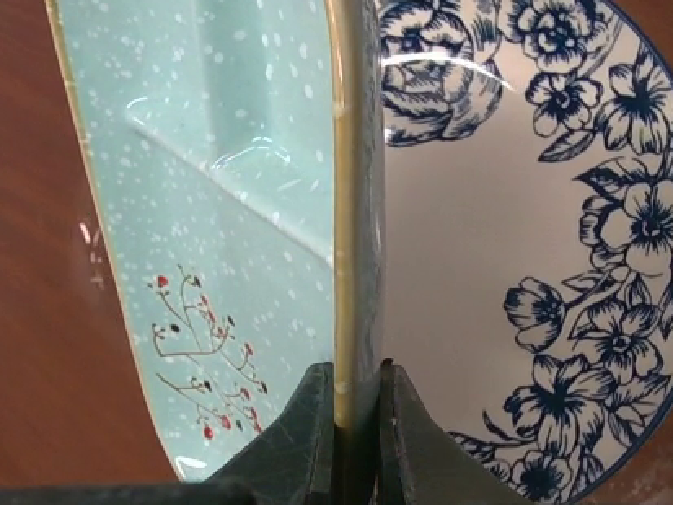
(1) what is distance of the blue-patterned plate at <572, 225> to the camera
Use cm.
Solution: 21.5
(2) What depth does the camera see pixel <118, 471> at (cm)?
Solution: 37.9
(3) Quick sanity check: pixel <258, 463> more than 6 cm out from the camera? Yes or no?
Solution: yes
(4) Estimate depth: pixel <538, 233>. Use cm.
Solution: 22.1
